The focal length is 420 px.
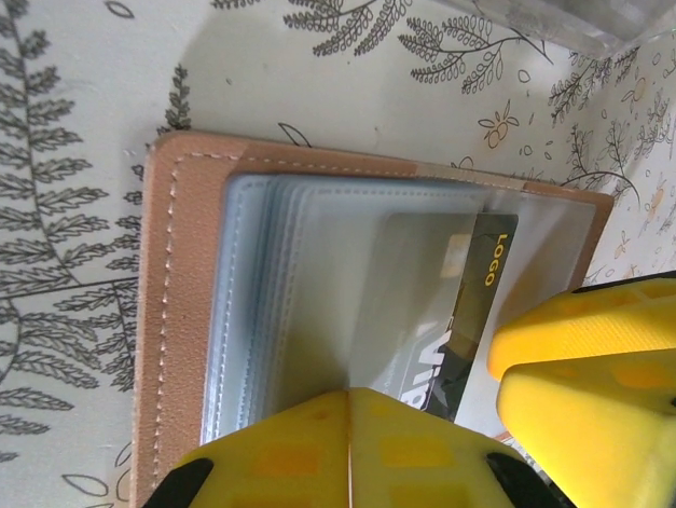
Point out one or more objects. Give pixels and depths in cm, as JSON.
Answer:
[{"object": "card holder", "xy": [181, 320], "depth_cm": 7.1}, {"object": "credit card", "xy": [471, 310], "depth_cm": 11.7}]

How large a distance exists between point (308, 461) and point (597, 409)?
0.06 m

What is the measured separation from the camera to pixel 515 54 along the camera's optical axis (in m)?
0.11

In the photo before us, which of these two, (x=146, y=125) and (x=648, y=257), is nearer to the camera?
(x=146, y=125)

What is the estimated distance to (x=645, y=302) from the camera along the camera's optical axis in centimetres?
11.8

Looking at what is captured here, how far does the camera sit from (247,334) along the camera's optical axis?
7.6 cm

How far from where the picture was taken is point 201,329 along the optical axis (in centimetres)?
7.4

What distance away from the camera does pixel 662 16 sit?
115 millimetres

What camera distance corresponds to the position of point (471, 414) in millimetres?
145

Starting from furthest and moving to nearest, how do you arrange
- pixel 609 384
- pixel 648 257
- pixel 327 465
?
pixel 648 257 → pixel 609 384 → pixel 327 465

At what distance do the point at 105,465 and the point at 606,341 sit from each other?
0.425 feet

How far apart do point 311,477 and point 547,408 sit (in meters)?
0.06

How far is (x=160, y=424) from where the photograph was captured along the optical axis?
7.6cm

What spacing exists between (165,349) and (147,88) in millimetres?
41

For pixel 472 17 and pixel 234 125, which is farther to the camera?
pixel 472 17

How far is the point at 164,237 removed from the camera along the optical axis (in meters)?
0.06

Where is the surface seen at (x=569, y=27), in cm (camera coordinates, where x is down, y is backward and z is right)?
(-6.0, -11.0, 6.2)

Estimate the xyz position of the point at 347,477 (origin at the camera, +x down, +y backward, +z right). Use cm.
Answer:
(3.2, -5.9, 0.1)
